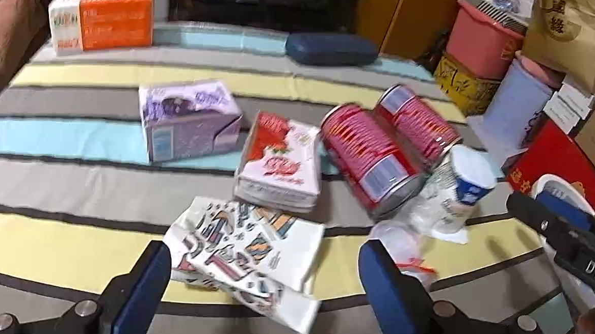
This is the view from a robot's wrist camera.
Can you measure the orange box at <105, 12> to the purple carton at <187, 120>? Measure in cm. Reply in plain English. The distance separating the orange box at <105, 12> and the purple carton at <187, 120> is roughly 20.3 cm.
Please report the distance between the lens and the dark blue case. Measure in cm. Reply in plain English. The z-distance from the camera to the dark blue case is 36.7 cm.
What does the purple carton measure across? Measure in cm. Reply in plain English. A gripper closing on the purple carton needs an opening of about 6.9 cm.
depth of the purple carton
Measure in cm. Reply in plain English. Relative to the camera, the purple carton sits at a depth of 20.7 cm.
